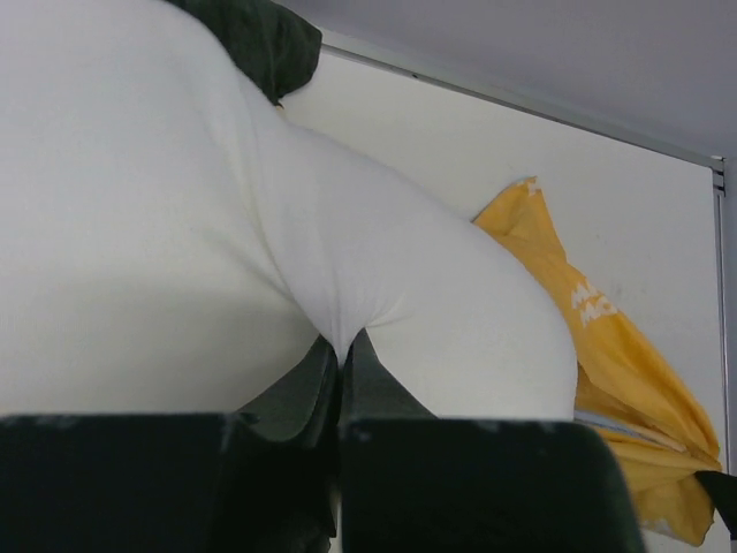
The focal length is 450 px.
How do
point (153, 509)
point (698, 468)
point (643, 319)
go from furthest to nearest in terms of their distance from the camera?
point (643, 319)
point (698, 468)
point (153, 509)

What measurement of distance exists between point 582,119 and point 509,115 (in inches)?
5.44

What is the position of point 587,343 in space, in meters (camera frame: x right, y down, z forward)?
(0.263, 0.074, 0.533)

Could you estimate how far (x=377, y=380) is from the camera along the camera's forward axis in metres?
0.094

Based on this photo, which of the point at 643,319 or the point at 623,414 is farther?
the point at 643,319

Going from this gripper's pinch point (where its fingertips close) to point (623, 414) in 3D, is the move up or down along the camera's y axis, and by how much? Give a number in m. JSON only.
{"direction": "down", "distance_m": 0.140}

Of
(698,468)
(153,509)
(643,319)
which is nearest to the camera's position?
(153,509)

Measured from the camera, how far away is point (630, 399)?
525 millimetres

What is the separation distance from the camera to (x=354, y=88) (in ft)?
1.871

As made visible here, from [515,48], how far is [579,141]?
0.203m

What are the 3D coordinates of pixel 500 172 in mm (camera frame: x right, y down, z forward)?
(189, -154, 635)

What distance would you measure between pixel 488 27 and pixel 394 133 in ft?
0.540

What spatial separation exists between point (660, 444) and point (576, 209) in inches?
13.27

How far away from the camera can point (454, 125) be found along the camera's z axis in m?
0.617

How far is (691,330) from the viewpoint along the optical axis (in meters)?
0.738

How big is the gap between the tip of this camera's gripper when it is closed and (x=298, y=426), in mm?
82

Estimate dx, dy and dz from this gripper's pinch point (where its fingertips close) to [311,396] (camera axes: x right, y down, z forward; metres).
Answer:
(-0.005, 0.005, -0.064)

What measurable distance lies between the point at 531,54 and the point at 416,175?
0.214 meters

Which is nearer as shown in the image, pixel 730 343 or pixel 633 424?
pixel 633 424

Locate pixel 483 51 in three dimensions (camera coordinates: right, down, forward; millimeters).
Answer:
(151, -297, 580)

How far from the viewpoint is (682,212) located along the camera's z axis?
760mm

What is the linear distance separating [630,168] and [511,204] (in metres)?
0.265

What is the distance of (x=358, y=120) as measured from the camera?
1.863ft

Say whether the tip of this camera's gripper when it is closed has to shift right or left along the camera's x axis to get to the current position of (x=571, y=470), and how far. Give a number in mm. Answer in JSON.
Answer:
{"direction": "right", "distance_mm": 19}

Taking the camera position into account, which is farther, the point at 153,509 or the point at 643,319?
the point at 643,319

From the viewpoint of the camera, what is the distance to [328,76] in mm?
560

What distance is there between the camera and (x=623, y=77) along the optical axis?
0.606 meters
